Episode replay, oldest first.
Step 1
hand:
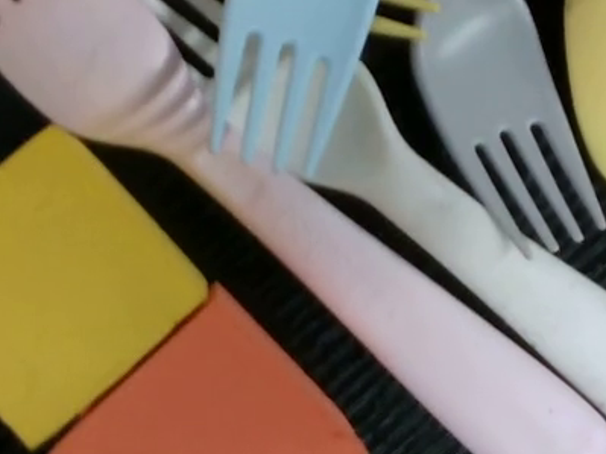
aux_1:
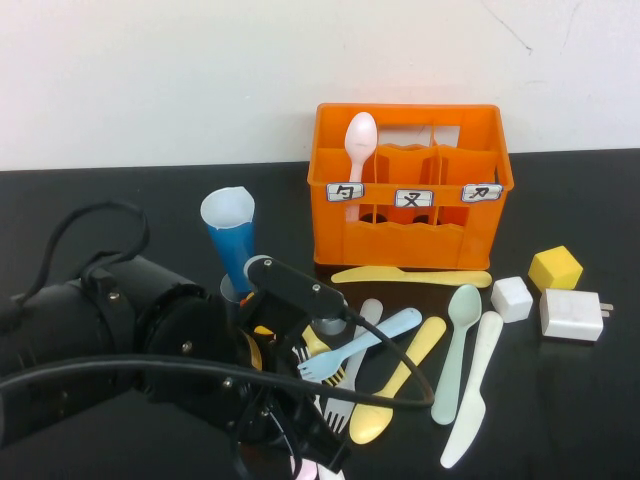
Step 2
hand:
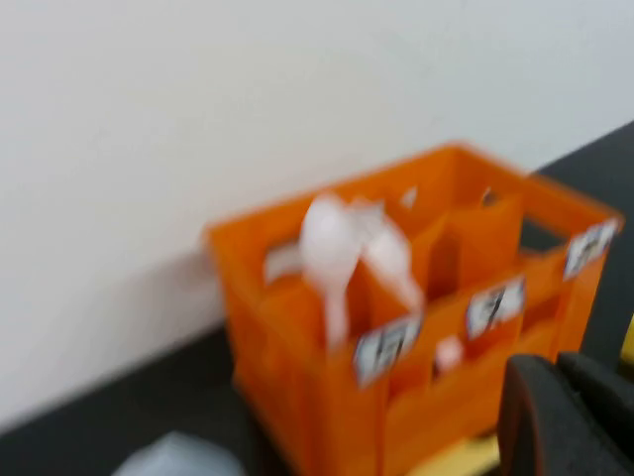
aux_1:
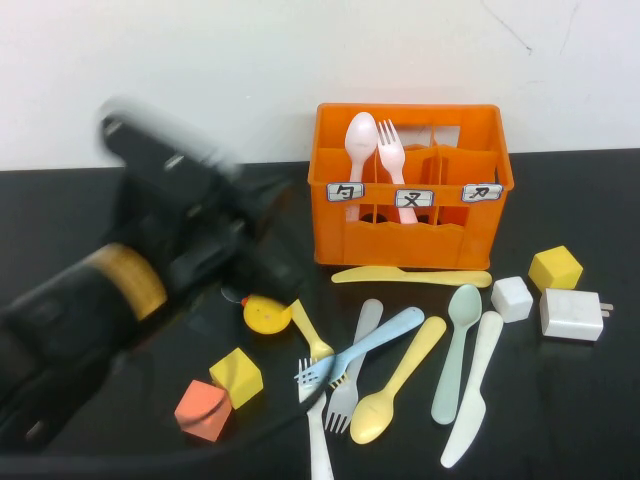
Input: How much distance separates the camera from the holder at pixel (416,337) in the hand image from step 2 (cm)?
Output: The distance from the camera to the holder at pixel (416,337) in the hand image from step 2 comes out to 27.9 cm.
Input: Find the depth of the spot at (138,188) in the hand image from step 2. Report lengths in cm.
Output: Looking through the camera, the spot at (138,188) in the hand image from step 2 is about 37.1 cm away.
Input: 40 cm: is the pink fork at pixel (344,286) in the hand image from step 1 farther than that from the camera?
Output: Nope.
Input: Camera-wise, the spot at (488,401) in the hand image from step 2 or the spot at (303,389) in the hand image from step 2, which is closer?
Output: Of the spot at (488,401) in the hand image from step 2 and the spot at (303,389) in the hand image from step 2, the one in front from the camera's view is the spot at (303,389) in the hand image from step 2.
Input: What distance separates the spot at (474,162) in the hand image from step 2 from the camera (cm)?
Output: In camera coordinates, the spot at (474,162) in the hand image from step 2 has a depth of 43.1 cm.
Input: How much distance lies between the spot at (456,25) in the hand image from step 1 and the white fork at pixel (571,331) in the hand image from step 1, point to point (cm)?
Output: The white fork at pixel (571,331) in the hand image from step 1 lies at a distance from the spot at (456,25) in the hand image from step 1 of about 6.3 cm.
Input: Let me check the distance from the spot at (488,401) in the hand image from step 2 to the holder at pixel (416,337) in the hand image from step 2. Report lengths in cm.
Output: The holder at pixel (416,337) in the hand image from step 2 lies at a distance from the spot at (488,401) in the hand image from step 2 of about 11.3 cm.
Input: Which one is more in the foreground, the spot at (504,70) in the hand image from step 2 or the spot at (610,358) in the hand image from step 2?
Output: Checking the spot at (504,70) in the hand image from step 2 against the spot at (610,358) in the hand image from step 2, the one with less depth is the spot at (610,358) in the hand image from step 2.
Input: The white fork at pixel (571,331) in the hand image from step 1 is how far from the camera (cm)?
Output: The estimated depth of the white fork at pixel (571,331) in the hand image from step 1 from the camera is 17.7 cm.
